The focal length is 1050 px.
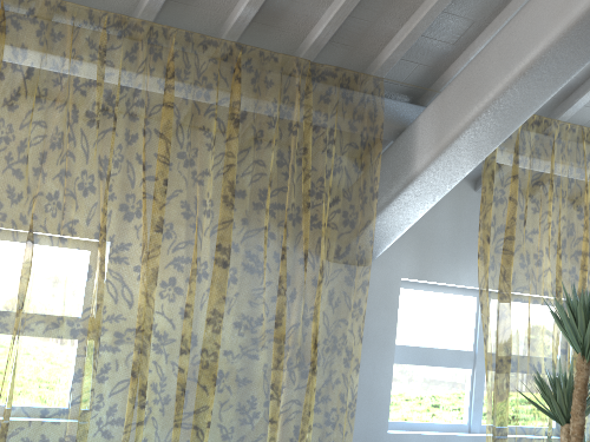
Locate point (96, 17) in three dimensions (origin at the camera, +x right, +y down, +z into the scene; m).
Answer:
(-1.95, -2.02, 10.48)

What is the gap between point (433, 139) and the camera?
533 centimetres

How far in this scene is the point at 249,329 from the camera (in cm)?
1059

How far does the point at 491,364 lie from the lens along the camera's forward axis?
42.0ft

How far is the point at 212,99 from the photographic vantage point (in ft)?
34.4

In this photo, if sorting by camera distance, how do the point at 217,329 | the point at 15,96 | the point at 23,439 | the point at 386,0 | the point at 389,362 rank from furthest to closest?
the point at 217,329, the point at 15,96, the point at 23,439, the point at 389,362, the point at 386,0

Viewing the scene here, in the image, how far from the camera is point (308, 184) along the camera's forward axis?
15356 mm

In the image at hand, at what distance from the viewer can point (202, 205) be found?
10.6 metres

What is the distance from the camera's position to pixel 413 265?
21.3 feet

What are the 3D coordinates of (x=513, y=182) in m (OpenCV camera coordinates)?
(3.46, -0.61, 16.31)

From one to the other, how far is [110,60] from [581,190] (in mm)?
5809

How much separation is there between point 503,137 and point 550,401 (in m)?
1.36

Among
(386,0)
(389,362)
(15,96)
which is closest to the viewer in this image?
(386,0)

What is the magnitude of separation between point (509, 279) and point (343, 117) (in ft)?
21.6

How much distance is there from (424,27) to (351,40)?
15.4 inches

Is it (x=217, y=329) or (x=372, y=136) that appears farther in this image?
(x=217, y=329)

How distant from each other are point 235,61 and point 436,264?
189 inches

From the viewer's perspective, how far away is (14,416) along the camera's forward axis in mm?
9853

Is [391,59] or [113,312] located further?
[113,312]

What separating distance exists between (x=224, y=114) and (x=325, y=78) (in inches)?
44.7

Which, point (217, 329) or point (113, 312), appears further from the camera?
point (217, 329)

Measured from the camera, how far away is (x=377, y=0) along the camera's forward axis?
5093 millimetres

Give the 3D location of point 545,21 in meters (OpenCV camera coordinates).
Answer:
(1.13, -0.90, 4.62)
